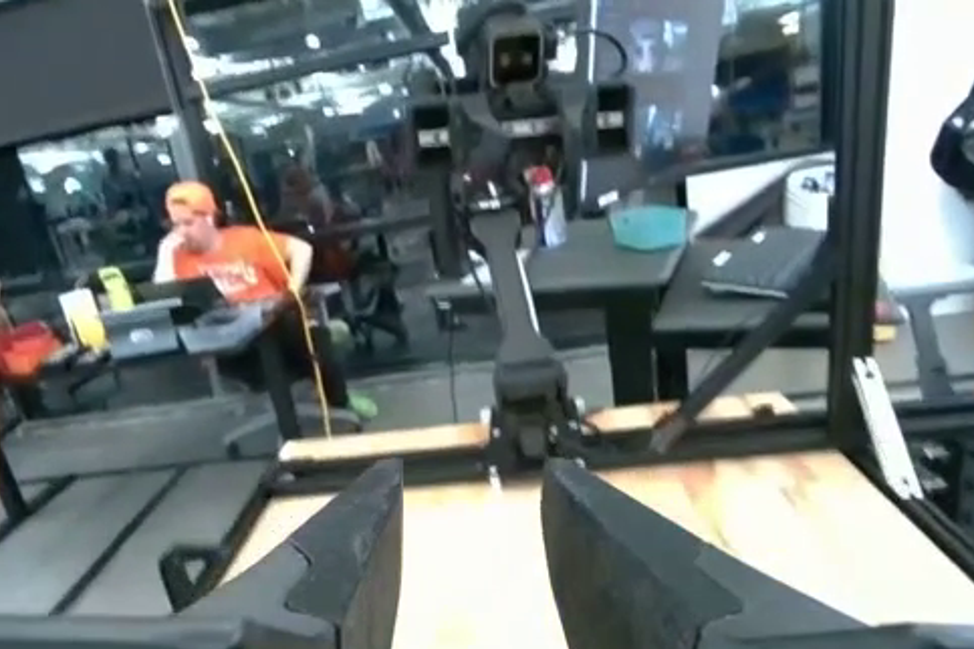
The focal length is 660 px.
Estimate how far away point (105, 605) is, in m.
2.315
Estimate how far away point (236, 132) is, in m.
3.715
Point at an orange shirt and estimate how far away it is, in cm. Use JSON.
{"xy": [245, 265], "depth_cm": 286.9}
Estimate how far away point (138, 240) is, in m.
3.802
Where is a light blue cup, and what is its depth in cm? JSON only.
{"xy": [652, 228], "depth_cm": 127.2}
